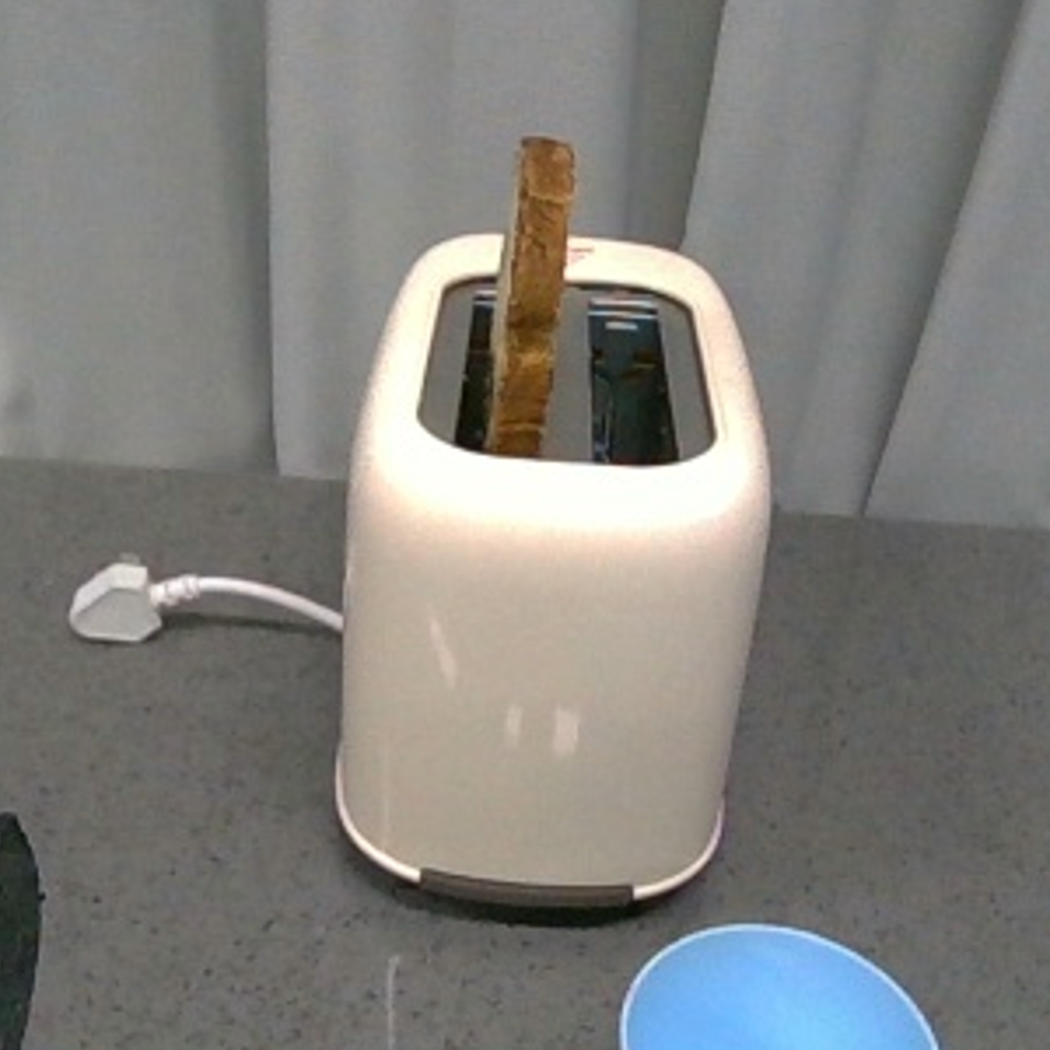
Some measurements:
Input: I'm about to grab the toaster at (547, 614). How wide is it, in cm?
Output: I'd estimate 12.3 cm.
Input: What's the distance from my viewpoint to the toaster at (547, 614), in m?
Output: Depth: 0.408 m.
